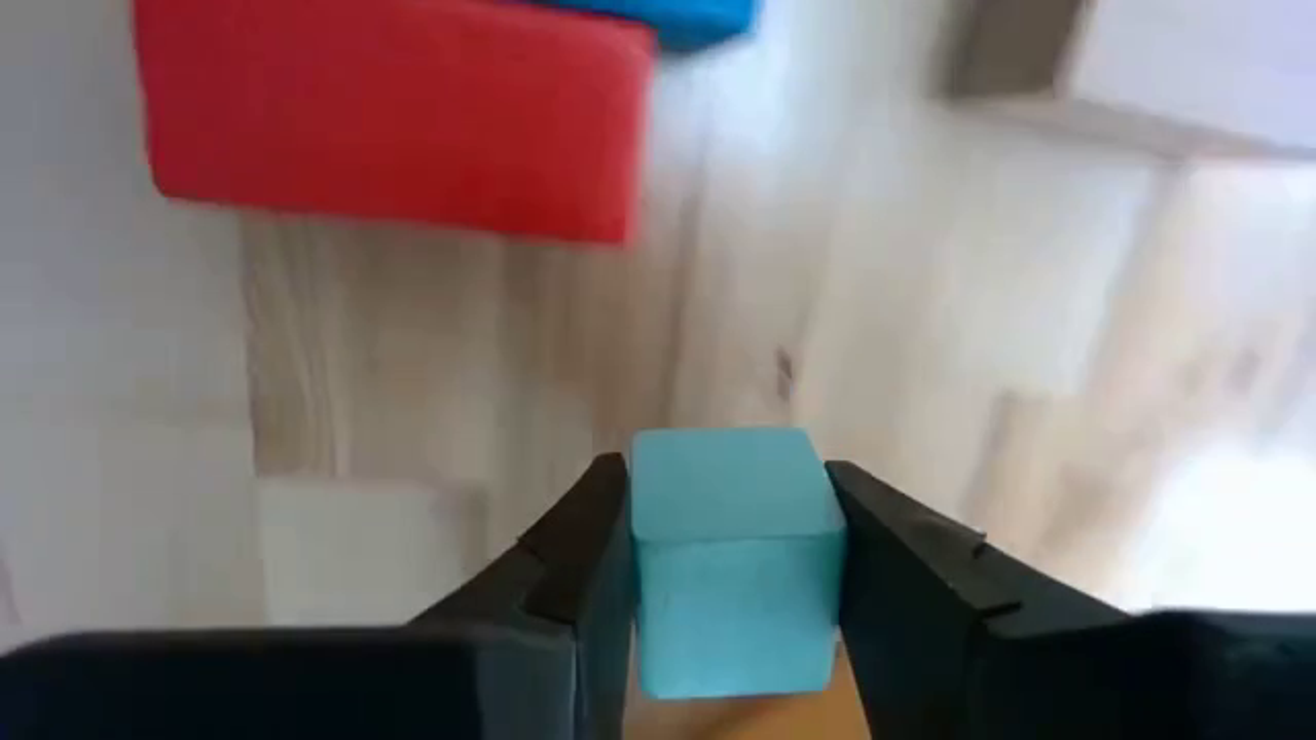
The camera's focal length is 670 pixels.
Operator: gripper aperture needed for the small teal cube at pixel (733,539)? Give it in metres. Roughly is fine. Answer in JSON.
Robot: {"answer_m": 0.03}
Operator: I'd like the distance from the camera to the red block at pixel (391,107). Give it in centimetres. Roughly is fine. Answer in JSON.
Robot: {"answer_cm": 8}
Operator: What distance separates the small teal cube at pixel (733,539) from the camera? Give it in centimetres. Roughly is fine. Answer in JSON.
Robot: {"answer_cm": 9}
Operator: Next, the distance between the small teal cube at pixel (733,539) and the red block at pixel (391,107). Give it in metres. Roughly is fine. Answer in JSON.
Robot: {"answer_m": 0.07}
